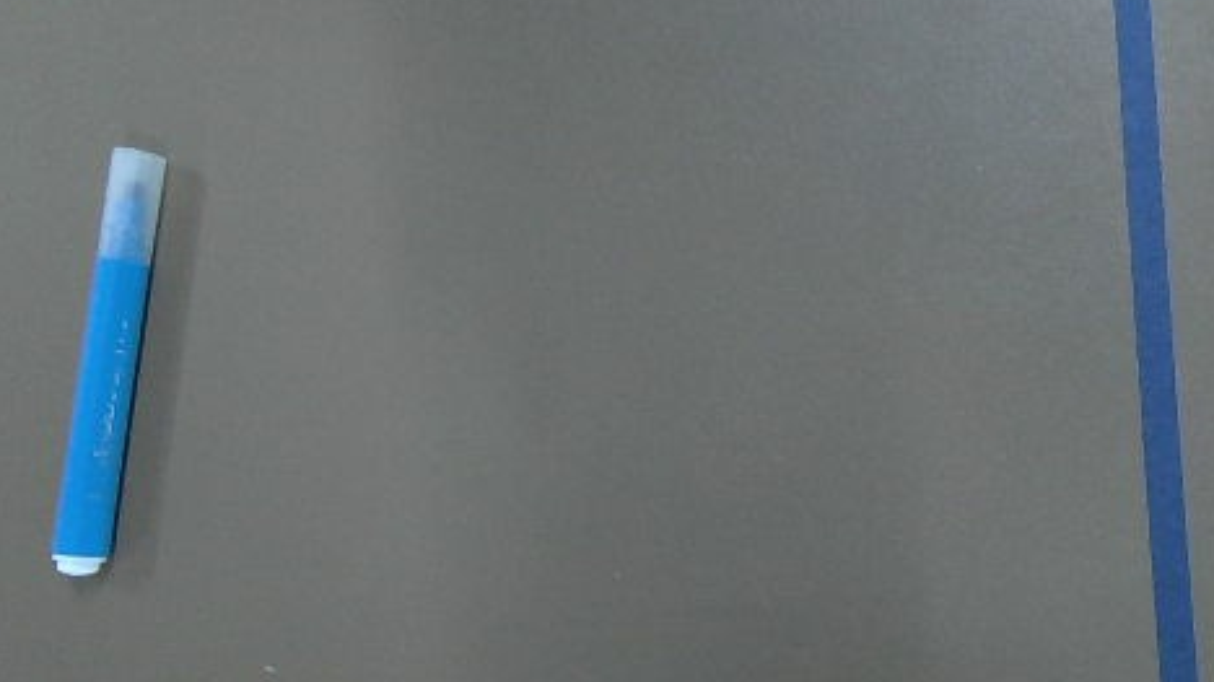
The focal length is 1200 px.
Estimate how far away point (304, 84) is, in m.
0.38
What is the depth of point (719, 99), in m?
0.36
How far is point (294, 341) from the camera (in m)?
0.37
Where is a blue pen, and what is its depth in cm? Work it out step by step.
Location: (89, 499)
Endpoints: (78, 573), (137, 152)
Size in pixels = sqrt((137 - 78)**2 + (573 - 152)**2) = 425 px
True size ~ 13.3 cm
Depth = focal length * true size / size in pixels = 1200 * 13.3 / 425 = 37.6 cm
